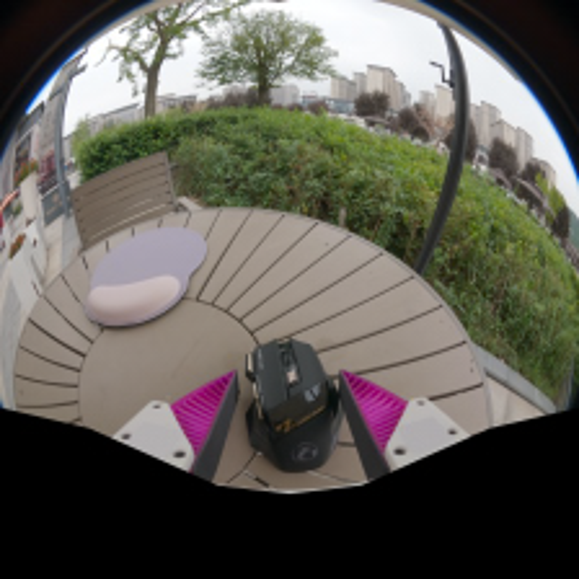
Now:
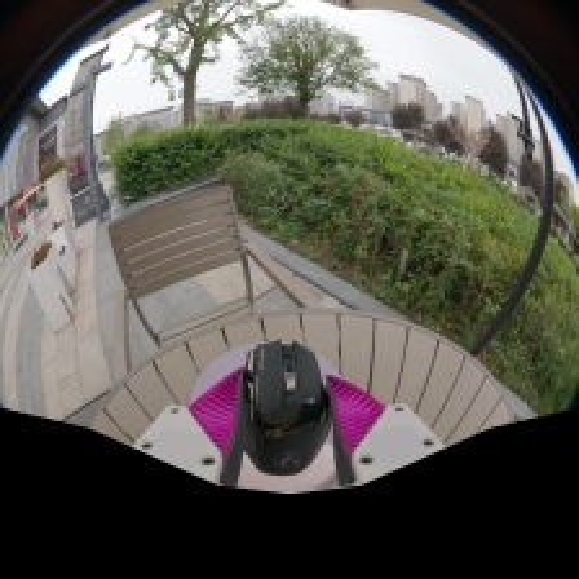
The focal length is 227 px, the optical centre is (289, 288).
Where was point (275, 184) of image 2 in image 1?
[222, 163]
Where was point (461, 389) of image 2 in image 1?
[341, 259]
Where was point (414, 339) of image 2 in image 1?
[288, 223]
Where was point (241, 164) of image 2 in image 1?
[193, 148]
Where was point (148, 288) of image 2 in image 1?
[97, 240]
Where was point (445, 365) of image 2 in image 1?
[321, 240]
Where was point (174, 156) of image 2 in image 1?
[133, 146]
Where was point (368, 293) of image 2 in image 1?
hidden
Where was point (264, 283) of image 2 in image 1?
hidden
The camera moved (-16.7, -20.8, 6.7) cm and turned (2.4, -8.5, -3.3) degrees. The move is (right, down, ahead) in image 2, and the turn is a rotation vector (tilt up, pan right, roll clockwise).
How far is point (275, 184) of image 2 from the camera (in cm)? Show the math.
In image 1: (222, 163)
Lens distortion: too large to triangulate
Depth by eye ≈ 204.4 cm
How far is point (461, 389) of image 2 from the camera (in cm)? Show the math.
In image 1: (341, 259)
Lens distortion: too large to triangulate
Depth by eye ≈ 28.3 cm
